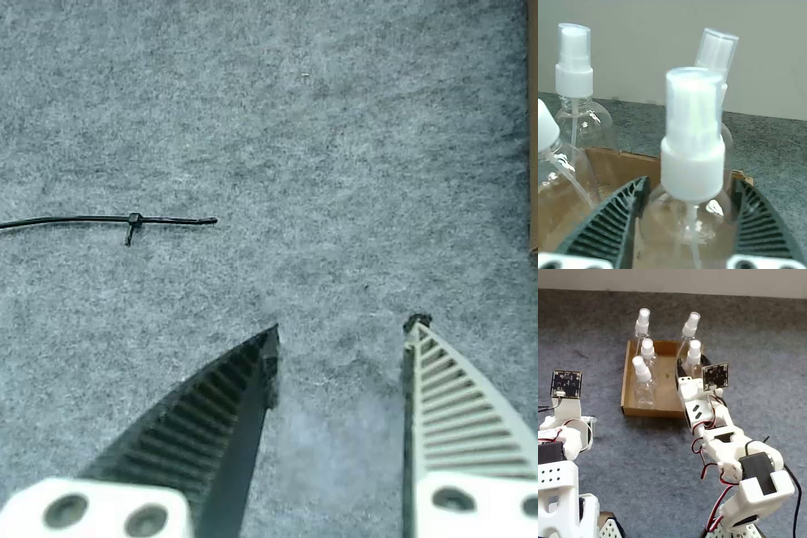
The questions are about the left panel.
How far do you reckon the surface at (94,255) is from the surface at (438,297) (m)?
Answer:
About 0.138m
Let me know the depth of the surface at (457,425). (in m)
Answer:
About 0.092m
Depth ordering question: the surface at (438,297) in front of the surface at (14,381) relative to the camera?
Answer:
Yes
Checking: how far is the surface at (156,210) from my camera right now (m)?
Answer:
About 0.209m
